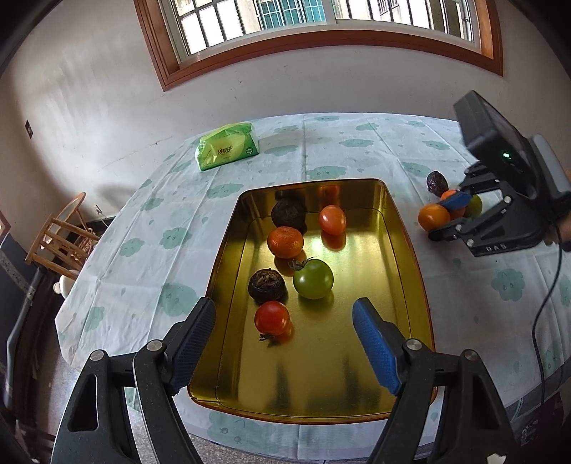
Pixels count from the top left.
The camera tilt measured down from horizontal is 45°.
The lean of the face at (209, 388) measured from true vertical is 3°.
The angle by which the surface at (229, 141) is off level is 64°.
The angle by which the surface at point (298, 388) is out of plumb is 90°.
